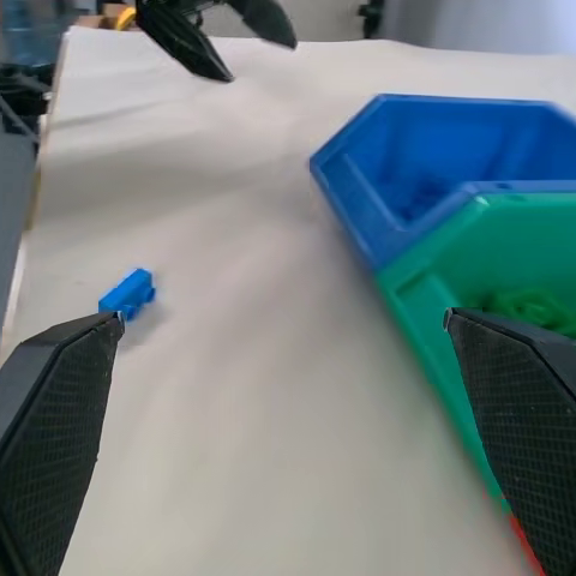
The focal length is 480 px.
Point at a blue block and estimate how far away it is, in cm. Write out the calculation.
Position in the image: (126, 294)
Endpoints: (117, 283), (140, 309)
Apparent span = sqrt((140 - 117)^2 + (309 - 283)^2) = 35 px
Actual span ≈ 1.8 cm
Depth = focal length * actual span / apparent span = 480 * 1.8 / 35 = 24.7 cm
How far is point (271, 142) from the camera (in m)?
0.413
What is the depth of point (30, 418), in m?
0.061
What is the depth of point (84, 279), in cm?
26.4
